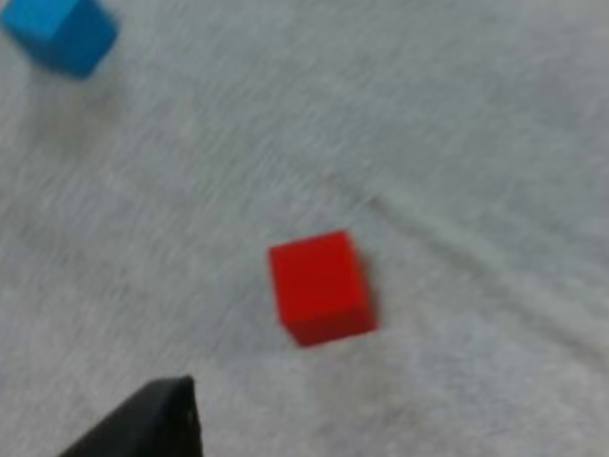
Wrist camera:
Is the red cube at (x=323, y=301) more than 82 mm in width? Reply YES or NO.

NO

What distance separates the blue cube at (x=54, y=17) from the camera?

491 mm

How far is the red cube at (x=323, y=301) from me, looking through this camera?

401 mm

